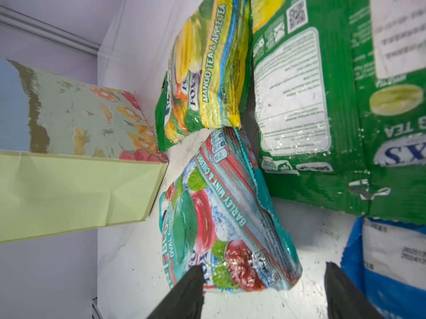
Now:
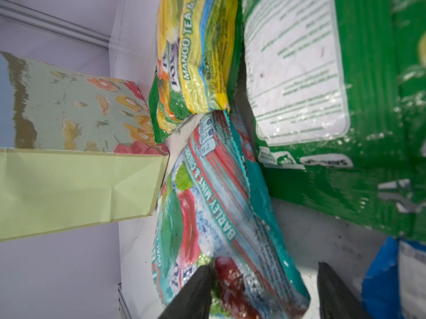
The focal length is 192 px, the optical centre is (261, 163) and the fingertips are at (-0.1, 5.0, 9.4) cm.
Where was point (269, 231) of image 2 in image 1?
[273, 217]
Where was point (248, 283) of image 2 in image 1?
[256, 258]
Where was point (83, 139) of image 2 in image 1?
[91, 146]
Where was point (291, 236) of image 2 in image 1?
[286, 227]
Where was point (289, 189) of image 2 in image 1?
[285, 189]
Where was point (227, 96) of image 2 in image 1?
[239, 117]
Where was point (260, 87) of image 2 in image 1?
[268, 113]
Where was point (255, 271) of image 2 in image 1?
[261, 249]
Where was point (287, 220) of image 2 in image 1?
[283, 214]
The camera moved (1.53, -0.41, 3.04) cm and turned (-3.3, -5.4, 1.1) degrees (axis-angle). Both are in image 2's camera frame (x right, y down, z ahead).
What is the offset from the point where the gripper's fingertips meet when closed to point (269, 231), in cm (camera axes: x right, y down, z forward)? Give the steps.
In image 1: (273, 217)
Lens distortion: small
Without the rotation = (273, 217) rotated by (3.3, 5.4, -1.1) degrees = (292, 205)
Parallax in y = 205 - 231 = -26 px
Pixels from centre = 205 - 163 = 42 px
Depth = (focal length * move down - pixels from centre * move ahead) / parallax = (192 * (-0.41) - 42 * 3.04) / (-26) = (-78.72 - 127.68) / (-26) = -206.4 / (-26) = 7.9 cm
Right of the camera: about 0.3 cm
Down from the camera: about 2.6 cm
Offset = (right, down, depth) - fingertips = (0.3, 2.6, 7.9) - (-0.1, 5.0, 9.4) = (0.4, -2.4, -1.5) cm
Is that point where the fingertips would close? no
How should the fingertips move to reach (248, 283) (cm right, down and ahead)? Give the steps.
In image 1: (256, 258)
Lens distortion: small
Without the rotation = (256, 258) rotated by (3.3, 5.4, -1.1) degrees = (276, 245)
Parallax in y = 245 - 283 = -38 px
Pixels from centre = 245 - 163 = 82 px
Depth = (focal length * move down - pixels from centre * move ahead) / parallax = (192 * (-0.41) - 82 * 3.04) / (-38) = (-78.72 - 249.28) / (-38) = -328 / (-38) = 8.6 cm
Right of the camera: about -0.6 cm
Down from the camera: about 5.0 cm
Offset = (right, down, depth) - fingertips = (-0.6, 5.0, 8.6) - (-0.1, 5.0, 9.4) = (-0.5, 0.0, -0.8) cm
Is that point where the fingertips would close? yes
